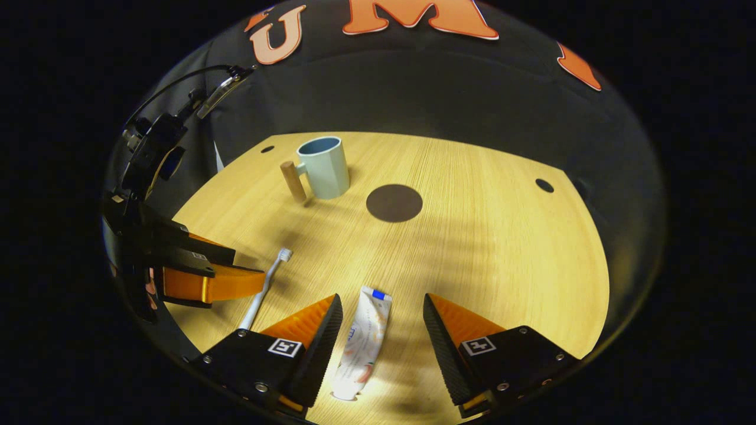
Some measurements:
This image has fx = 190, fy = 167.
**If you read the image row by row starting at the top edge, which of the cup or the white toothpaste tube comes up first?**
The cup.

**Which direction should the white toothpaste tube be pushed, away from the camera or toward the camera, so it ends up the same distance from the lens as the cup?**
Away from the camera.

